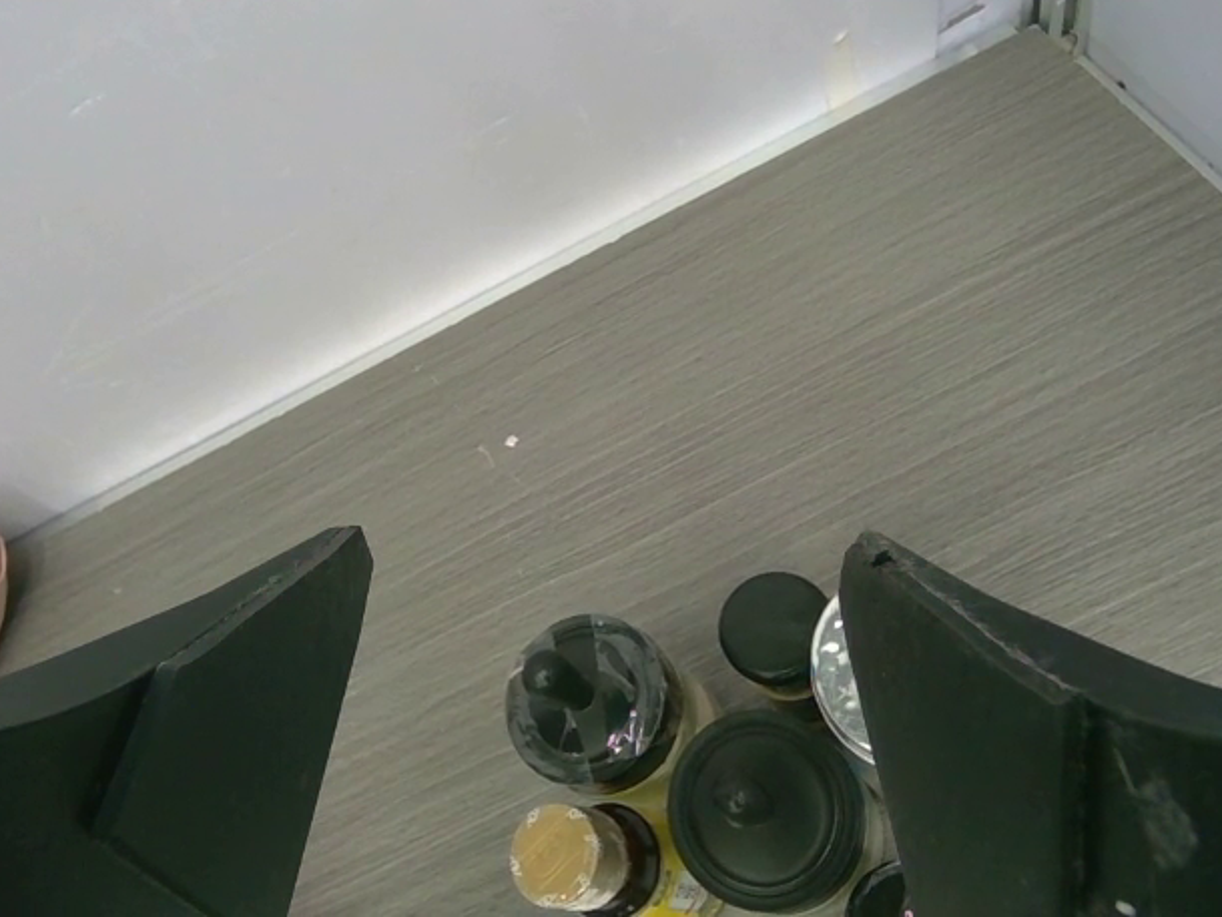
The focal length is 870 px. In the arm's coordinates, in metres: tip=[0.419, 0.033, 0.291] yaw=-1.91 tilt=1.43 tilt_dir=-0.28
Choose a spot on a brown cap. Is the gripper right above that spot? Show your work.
Brown cap: pixel (568, 841)
Where the gripper would land: (776, 747)
Gap right in the image ≈ -0.055 m
Gap up in the image ≈ -0.030 m
Image right, in the arm's axes = (cos(yaw), sin(yaw)) = (cos(-1.91), sin(-1.91)) = (-0.333, -0.943)
Image up, in the arm's axes = (-sin(yaw), cos(yaw)) = (0.943, -0.333)
Move = gap right × image right + gap up × image up = -0.055 × (-0.333, -0.943) + (-0.030) × (0.943, -0.333) = (-0.010, 0.062) m
New position = tip + move = (0.419, 0.033) + (-0.010, 0.062) = (0.409, 0.095) m
Length of the move = √((-0.010)² + 0.062²) = 0.063 m
Lined up (within 0.02 m)? 0.063 ≥ 0.02, so no
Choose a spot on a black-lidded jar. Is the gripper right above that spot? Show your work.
Black-lidded jar: pixel (775, 811)
Where the gripper would land: (776, 747)
Gap right in the image ≈ -0.002 m
Gap up in the image ≈ -0.020 m
Image right, in the arm's axes = (cos(yaw), sin(yaw)) = (cos(-1.91), sin(-1.91)) = (-0.333, -0.943)
Image up, in the arm's axes = (-sin(yaw), cos(yaw)) = (0.943, -0.333)
Move = gap right × image right + gap up × image up = -0.002 × (-0.333, -0.943) + (-0.020) × (0.943, -0.333) = (-0.018, 0.009) m
New position = tip + move = (0.419, 0.033) + (-0.018, 0.009) = (0.401, 0.042) m
Length of the move = √((-0.018)² + 0.009²) = 0.02012 m
Lined up (within 0.02 m)? 0.02012 ≥ 0.02, so no
